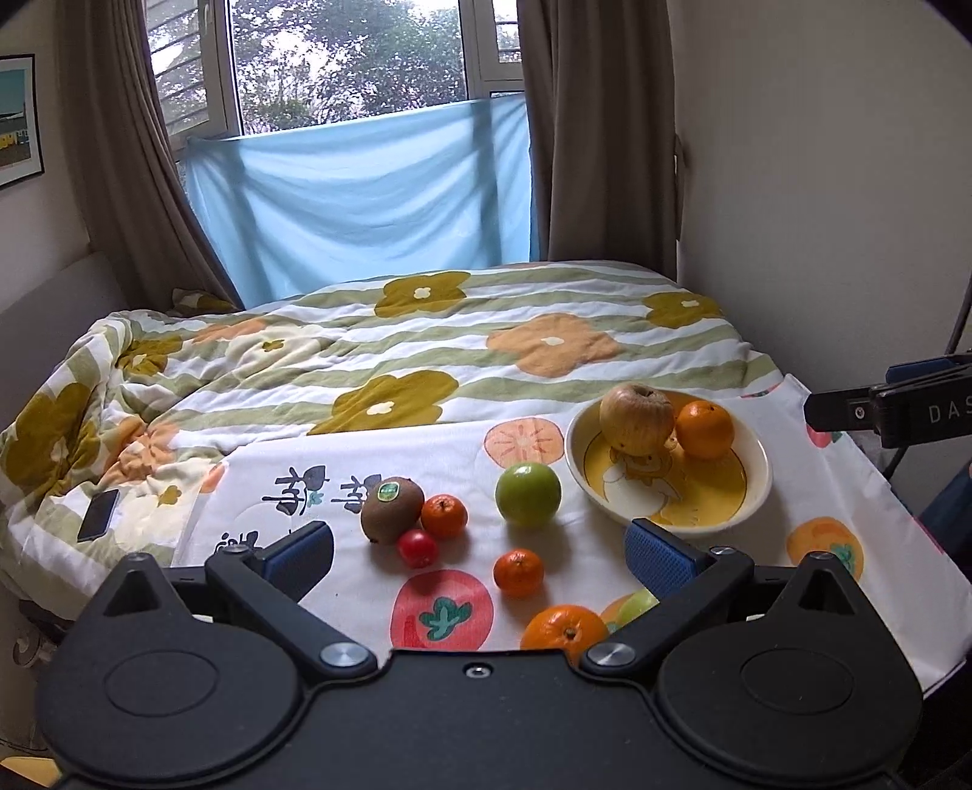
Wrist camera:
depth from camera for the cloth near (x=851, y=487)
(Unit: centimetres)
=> Looks like 32.7 cm.
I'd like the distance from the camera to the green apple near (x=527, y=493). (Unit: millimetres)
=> About 352 mm from the camera.
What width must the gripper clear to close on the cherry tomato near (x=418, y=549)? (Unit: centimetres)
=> Approximately 2.9 cm.
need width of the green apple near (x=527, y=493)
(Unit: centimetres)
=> Somewhere near 5.4 cm.
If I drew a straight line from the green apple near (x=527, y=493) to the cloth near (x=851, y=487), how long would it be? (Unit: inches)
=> My estimate is 12.9 in.
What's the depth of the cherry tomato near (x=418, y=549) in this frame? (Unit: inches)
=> Roughly 13.3 in.
